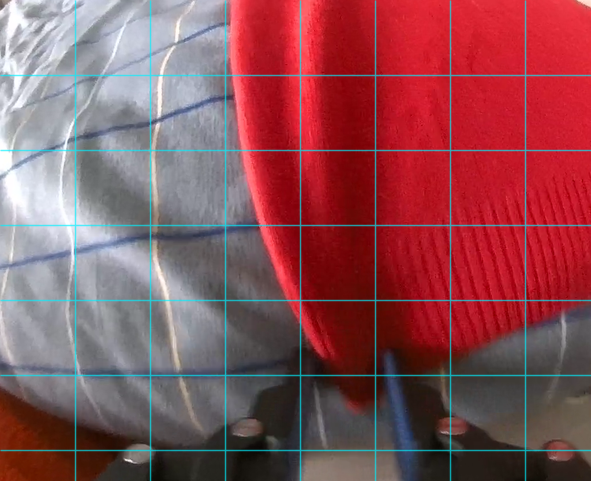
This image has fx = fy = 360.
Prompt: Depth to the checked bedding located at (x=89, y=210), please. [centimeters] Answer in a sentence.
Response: It's about 14 centimetres away.

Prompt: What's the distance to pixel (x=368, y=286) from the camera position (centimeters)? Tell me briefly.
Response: About 12 centimetres.

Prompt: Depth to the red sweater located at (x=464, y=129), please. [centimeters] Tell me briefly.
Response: Maybe 12 centimetres.

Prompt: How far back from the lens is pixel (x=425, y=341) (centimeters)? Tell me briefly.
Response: Close to 11 centimetres.

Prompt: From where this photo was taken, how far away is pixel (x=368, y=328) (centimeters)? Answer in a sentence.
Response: It's 12 centimetres away.

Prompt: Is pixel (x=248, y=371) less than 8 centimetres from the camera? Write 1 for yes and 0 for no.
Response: 0

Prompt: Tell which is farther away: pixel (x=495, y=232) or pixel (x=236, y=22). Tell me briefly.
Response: pixel (x=236, y=22)

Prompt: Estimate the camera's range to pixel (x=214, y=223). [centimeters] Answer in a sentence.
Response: It's about 13 centimetres away.

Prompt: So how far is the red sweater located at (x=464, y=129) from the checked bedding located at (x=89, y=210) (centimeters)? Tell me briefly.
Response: About 16 centimetres, straight-line.

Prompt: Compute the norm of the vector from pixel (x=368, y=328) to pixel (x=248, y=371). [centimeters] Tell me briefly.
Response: About 5 centimetres apart.

